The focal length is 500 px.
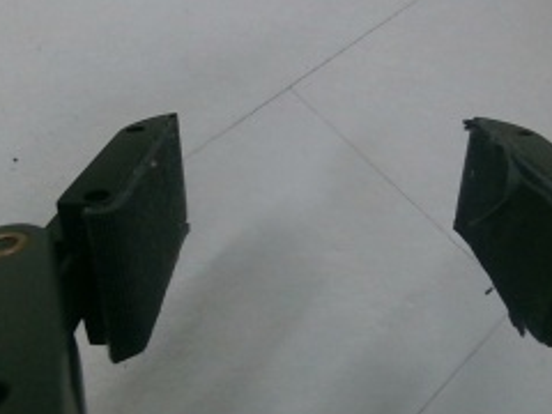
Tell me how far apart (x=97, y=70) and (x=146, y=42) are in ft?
0.060

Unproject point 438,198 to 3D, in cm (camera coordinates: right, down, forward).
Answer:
(4.8, -0.2, 14.5)

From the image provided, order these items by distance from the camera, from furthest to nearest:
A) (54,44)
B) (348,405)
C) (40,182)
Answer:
(54,44) > (40,182) > (348,405)

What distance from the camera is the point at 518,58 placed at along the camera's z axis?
0.169 meters

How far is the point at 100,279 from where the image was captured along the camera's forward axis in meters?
0.081

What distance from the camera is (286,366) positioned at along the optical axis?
0.406ft

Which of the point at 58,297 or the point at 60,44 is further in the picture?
the point at 60,44

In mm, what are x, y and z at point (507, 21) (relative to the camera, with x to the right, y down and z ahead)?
(84, -67, 176)

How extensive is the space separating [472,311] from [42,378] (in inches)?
4.29

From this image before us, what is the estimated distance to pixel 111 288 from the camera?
0.082 meters

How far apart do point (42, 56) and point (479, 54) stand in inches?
5.73

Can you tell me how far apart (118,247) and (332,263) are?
70 millimetres

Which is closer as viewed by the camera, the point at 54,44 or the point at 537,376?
the point at 537,376

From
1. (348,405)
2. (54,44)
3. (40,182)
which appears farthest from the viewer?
(54,44)

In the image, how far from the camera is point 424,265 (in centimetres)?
13.6

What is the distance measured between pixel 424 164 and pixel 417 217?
0.018 meters

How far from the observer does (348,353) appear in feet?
0.412

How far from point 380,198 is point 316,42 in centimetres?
6.1

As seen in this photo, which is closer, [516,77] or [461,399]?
[461,399]

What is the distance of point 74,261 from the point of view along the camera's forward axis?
0.080m

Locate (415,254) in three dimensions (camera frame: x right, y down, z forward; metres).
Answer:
(0.039, 0.013, 0.138)

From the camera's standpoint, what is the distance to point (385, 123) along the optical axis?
0.156 m

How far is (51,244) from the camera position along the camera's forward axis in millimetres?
79
